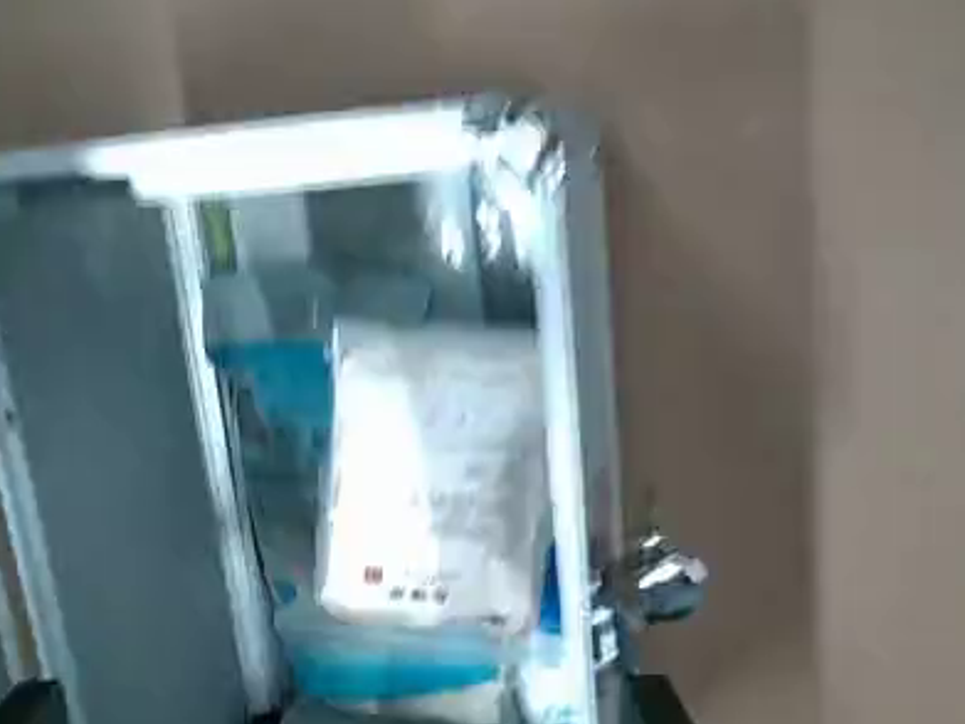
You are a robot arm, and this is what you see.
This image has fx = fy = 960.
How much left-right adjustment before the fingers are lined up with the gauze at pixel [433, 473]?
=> right 1.6 cm
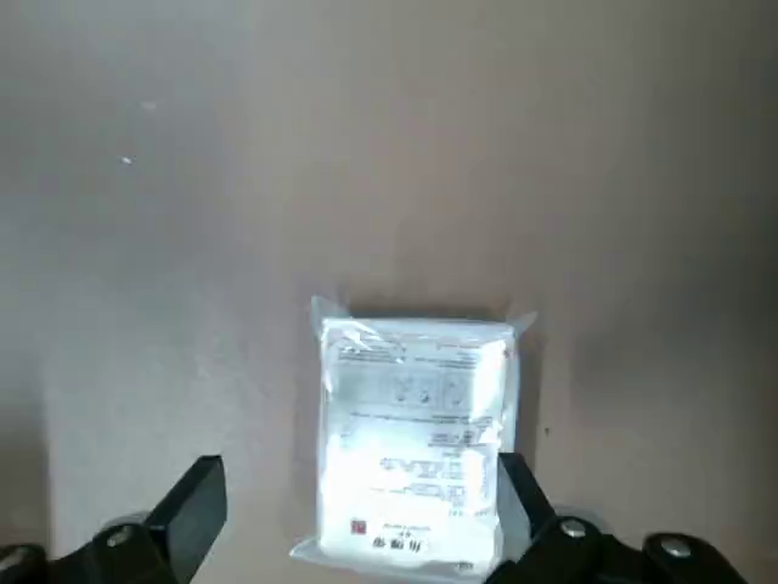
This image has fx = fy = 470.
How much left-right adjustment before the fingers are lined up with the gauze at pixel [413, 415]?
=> right 1.7 cm
